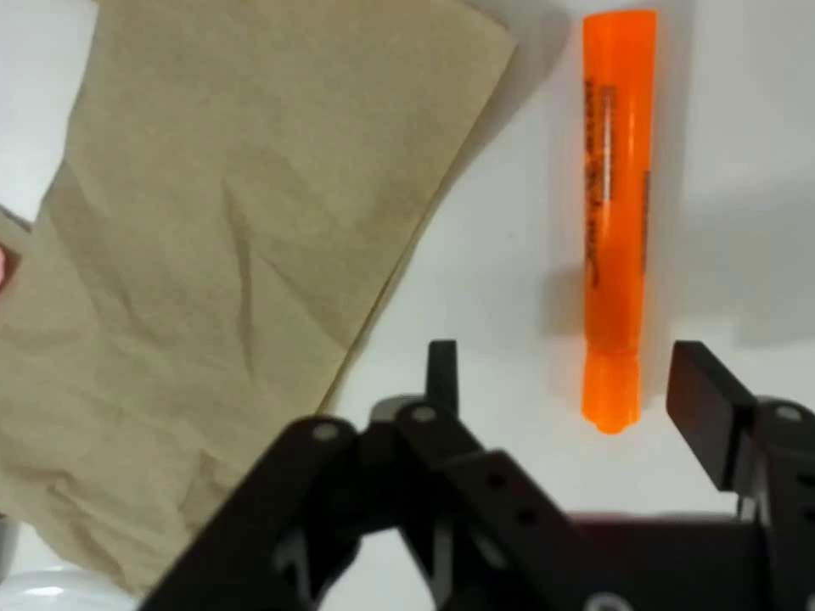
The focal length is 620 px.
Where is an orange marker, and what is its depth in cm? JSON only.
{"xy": [619, 32], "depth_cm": 14.9}
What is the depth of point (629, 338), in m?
0.18
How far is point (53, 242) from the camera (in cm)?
19.2
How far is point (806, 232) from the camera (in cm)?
17.6
